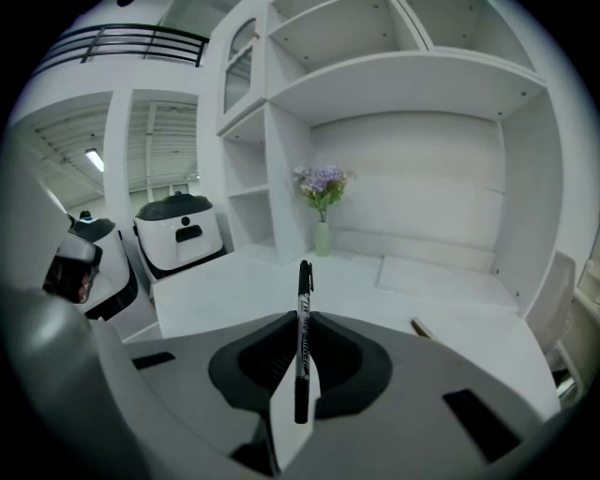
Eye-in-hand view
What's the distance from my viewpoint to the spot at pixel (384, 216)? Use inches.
approx. 17.7 in
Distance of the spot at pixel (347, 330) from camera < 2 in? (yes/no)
no
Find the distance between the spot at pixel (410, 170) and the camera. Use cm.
approx. 35.8 cm
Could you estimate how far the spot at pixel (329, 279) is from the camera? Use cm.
approx. 38.3 cm
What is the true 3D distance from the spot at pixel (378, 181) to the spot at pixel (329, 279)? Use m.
approx. 0.370 m
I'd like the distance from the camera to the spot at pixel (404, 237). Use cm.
approx. 42.9 cm
